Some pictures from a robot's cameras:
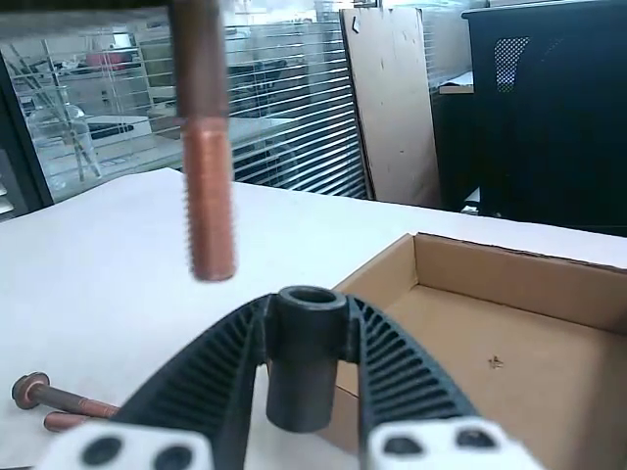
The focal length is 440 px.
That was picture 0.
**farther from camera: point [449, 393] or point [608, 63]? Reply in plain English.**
That's point [608, 63].

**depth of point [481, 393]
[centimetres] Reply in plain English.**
23.5 centimeters.

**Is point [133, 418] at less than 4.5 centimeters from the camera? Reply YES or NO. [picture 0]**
NO

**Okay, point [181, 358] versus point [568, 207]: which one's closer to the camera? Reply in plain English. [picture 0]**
Point [181, 358], I think.

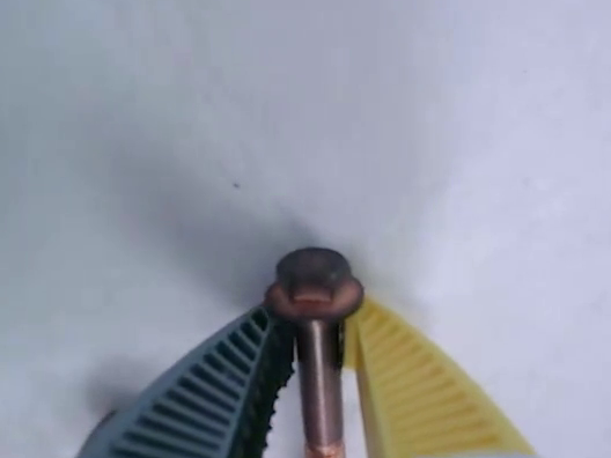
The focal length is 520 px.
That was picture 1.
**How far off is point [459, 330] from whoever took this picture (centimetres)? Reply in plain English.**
Estimated at 12.6 centimeters.

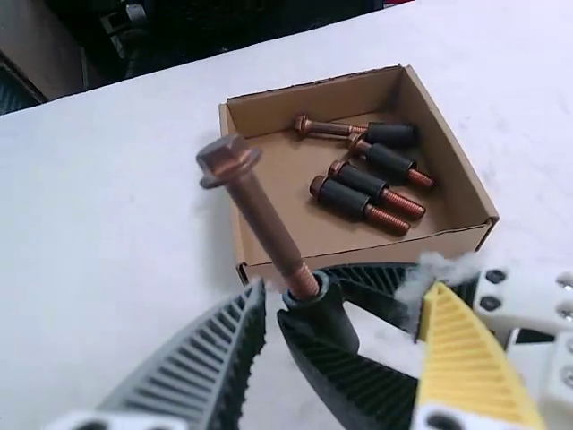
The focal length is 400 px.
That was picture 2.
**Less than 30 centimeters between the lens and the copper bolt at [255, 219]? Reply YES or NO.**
YES

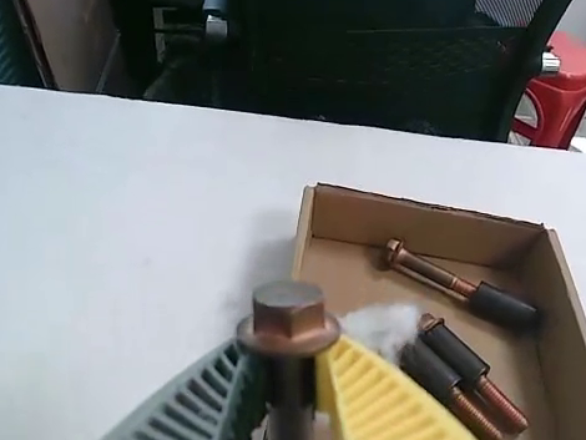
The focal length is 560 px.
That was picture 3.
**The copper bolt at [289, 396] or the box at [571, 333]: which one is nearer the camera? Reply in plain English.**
The copper bolt is in front.

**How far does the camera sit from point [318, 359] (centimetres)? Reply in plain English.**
It's roughly 11.8 centimeters from the lens.

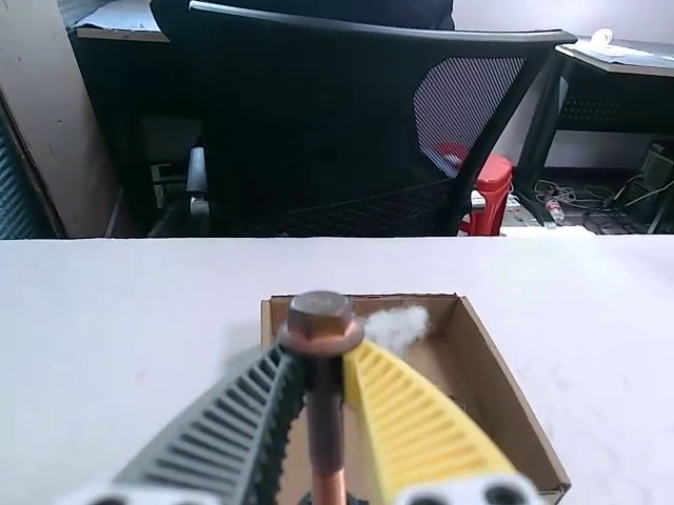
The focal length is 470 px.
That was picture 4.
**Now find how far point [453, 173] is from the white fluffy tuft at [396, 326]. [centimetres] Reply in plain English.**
45.8 centimeters or so.

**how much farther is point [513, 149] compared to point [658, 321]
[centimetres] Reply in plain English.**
Roughly 187.9 centimeters.

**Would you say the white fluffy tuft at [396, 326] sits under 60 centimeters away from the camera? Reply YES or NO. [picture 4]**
YES

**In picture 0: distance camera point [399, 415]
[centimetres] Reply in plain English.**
8.7 centimeters from the camera.

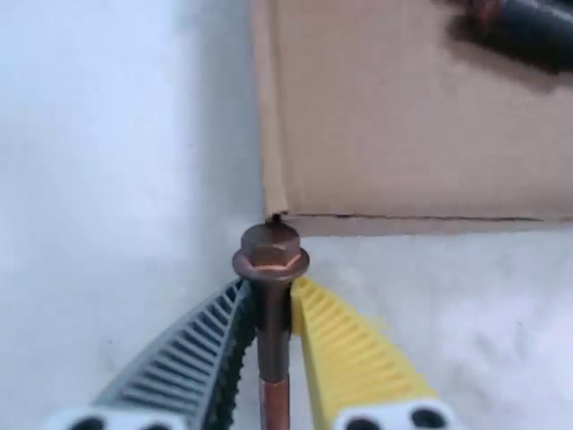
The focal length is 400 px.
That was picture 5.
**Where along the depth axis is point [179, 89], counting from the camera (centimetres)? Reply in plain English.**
Looks like 16.7 centimeters.

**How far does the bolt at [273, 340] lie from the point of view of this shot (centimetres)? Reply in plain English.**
12.3 centimeters or so.

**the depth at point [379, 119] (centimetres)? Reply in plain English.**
I'd estimate 15.6 centimeters.

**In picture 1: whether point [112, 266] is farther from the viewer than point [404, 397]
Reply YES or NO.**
YES

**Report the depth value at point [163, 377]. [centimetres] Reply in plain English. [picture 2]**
Somewhere near 8.8 centimeters.

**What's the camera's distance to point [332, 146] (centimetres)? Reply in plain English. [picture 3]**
It's 43.7 centimeters away.

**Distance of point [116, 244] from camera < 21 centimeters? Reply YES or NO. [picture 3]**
NO

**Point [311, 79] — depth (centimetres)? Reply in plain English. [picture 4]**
It's roughly 61.6 centimeters from the lens.

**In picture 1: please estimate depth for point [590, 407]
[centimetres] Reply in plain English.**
13.5 centimeters or so.

